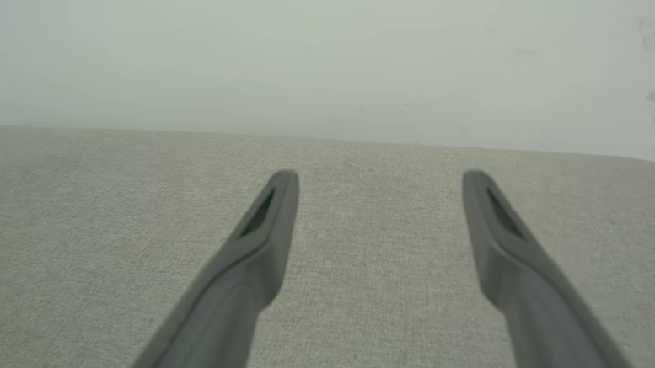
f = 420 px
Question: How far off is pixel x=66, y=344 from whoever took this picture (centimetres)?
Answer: About 26.2 cm.

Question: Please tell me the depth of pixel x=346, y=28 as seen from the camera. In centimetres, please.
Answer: About 57.8 cm.

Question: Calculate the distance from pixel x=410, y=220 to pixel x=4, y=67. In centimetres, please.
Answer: About 77.3 cm.

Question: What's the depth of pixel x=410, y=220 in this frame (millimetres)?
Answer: About 336 mm.

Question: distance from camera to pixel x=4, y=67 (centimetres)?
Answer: About 73.7 cm.

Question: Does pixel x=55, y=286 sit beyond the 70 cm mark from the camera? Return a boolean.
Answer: False

